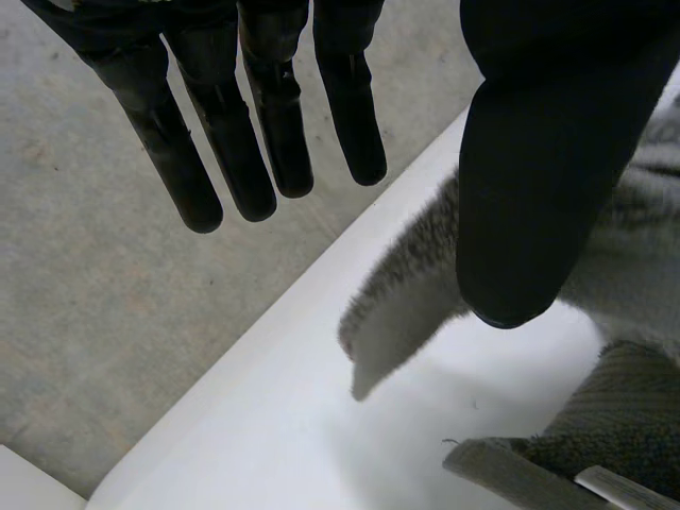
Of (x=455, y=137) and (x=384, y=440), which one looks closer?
(x=384, y=440)

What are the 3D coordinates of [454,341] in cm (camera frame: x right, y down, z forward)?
(8.1, 5.9, 29.8)

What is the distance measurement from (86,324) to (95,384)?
0.307ft

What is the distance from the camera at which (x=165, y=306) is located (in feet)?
2.19

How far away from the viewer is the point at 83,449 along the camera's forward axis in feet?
2.09

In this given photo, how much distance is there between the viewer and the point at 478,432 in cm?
22.3

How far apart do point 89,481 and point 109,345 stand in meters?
0.21

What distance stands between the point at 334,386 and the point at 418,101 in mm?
639

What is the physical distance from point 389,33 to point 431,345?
27.06 inches

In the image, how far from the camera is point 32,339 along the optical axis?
606 mm

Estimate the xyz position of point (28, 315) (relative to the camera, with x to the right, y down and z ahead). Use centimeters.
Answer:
(-45.6, 8.2, 60.2)

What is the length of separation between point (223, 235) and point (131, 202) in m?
0.15

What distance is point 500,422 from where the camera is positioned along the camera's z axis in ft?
0.72

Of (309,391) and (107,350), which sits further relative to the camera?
(107,350)

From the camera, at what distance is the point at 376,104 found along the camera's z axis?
787 millimetres

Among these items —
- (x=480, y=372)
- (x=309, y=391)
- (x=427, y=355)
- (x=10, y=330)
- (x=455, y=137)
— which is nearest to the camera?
(x=480, y=372)

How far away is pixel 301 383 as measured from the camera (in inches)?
16.31

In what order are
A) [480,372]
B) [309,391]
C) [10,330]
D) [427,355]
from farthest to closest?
[10,330] > [309,391] > [427,355] > [480,372]

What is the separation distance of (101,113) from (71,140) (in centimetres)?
6.0

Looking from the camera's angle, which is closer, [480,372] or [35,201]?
[480,372]

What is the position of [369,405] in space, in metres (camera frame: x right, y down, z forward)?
(0.021, 0.109, 0.308)

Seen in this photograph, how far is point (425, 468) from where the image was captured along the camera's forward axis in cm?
22.9

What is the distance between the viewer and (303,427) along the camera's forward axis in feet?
1.14
